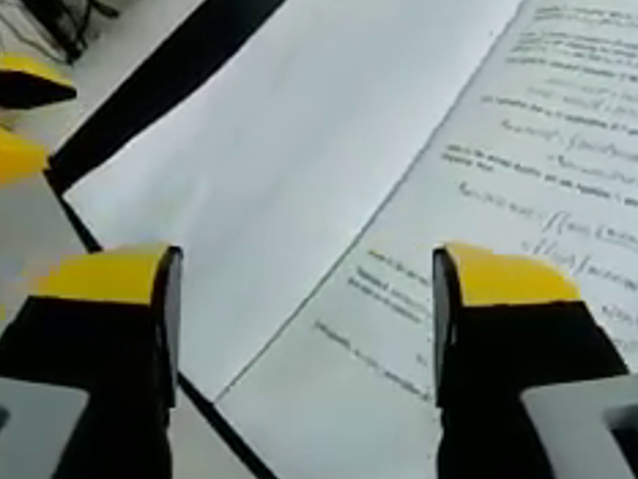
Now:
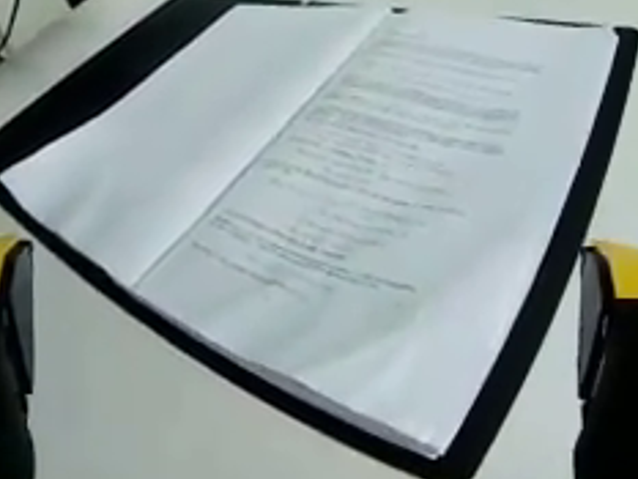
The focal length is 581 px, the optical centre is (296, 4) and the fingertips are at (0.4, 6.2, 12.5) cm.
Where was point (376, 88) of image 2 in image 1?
out of view
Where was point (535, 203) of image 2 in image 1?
out of view
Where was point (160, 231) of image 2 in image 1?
[304, 255]
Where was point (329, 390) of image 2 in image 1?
out of view
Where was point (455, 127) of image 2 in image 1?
out of view
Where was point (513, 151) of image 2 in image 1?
out of view
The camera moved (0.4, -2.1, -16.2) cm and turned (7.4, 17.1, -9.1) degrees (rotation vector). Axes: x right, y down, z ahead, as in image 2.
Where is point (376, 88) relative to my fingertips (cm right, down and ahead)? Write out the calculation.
Same point in image 1: out of view, so can't triangulate
Depth ≈ 38.6 cm
Right of the camera = (x - centre x) · depth / focal length = (376 - 296) · 38.6 / 581 = 5.3 cm
Down from the camera = (y - centre y) · depth / focal length = (88 - 4) · 38.6 / 581 = 5.6 cm
From the fingertips = (right, down, depth) - fingertips = (5.3, 5.6, 38.6) - (0.4, 6.2, 12.5) = (4.9, -0.6, 26.1) cm
Between the fingers? no
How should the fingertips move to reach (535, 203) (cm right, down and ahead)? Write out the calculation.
Same point in image 1: out of view, so can't triangulate
Depth ≈ 26.2 cm
Right of the camera ≈ 12.0 cm
Down from the camera ≈ 10.0 cm
From the fingertips = (right, down, depth) - fingertips = (12.0, 10.0, 26.2) - (0.4, 6.2, 12.5) = (11.6, 3.8, 13.7) cm
Between the fingers? no
